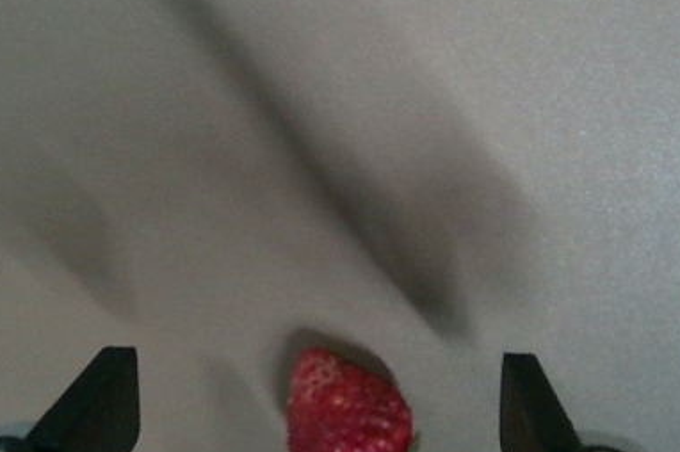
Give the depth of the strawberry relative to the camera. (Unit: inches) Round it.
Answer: 6 inches.
